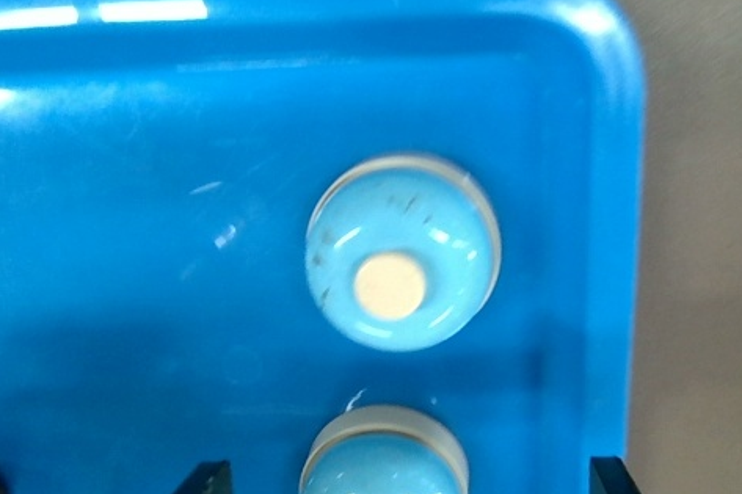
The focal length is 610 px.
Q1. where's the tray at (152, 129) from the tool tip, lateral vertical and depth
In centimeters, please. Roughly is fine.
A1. 9 left / 9 up / 5 forward

